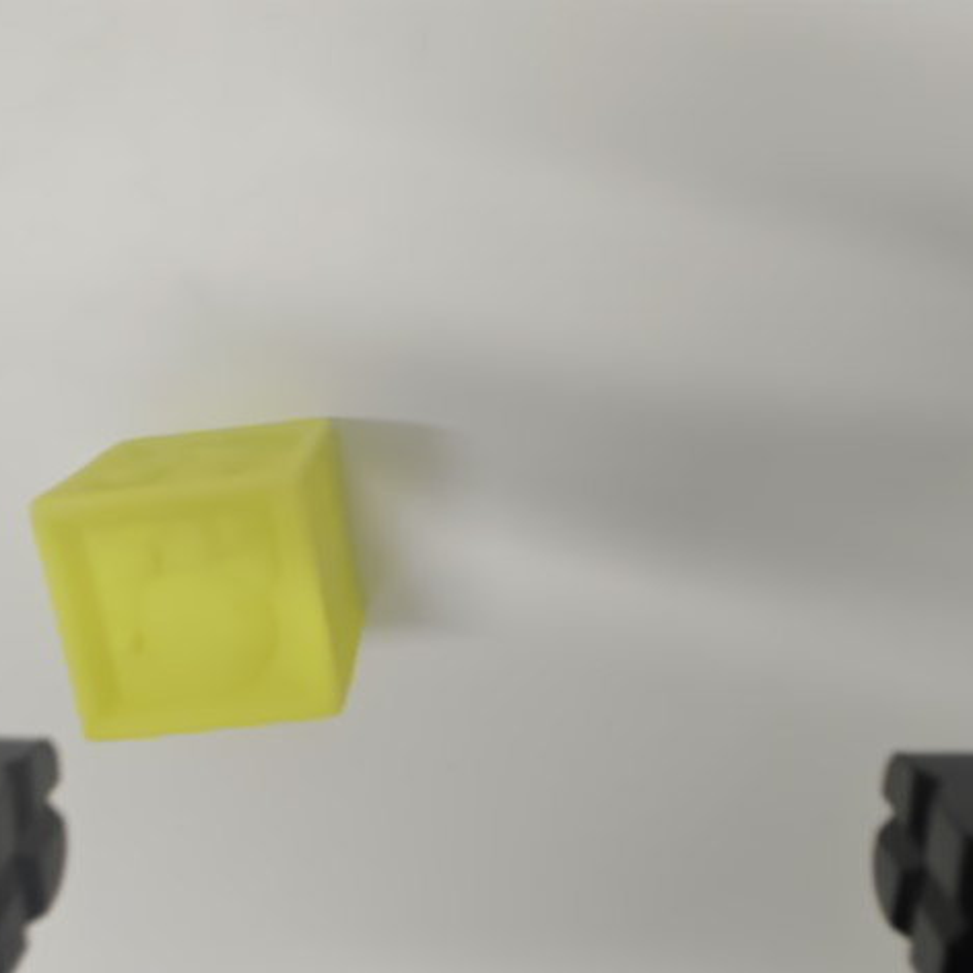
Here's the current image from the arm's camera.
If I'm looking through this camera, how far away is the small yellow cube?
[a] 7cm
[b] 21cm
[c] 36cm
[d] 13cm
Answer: [b]
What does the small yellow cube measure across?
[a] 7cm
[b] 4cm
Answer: [a]
